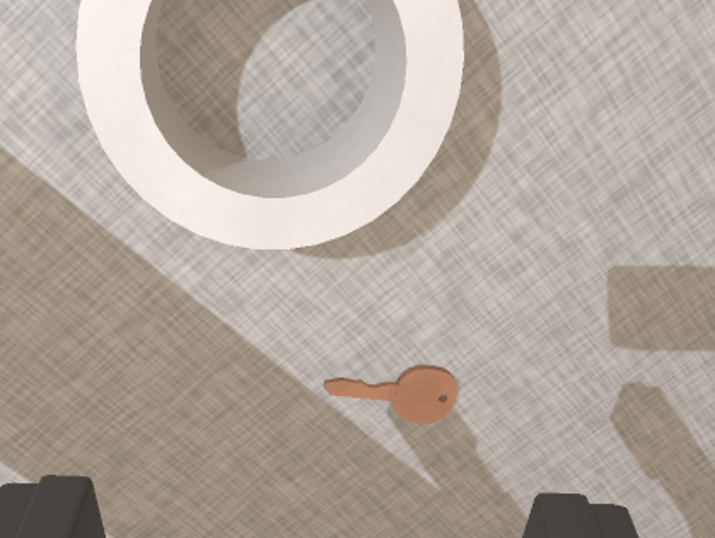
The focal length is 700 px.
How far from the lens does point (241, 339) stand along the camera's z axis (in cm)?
28.5

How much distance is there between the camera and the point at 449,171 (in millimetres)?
272

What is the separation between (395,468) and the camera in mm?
324

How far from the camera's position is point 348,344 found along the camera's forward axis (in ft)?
0.966

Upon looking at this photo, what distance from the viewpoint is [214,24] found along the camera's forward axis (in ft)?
0.779

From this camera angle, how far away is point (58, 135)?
0.242m
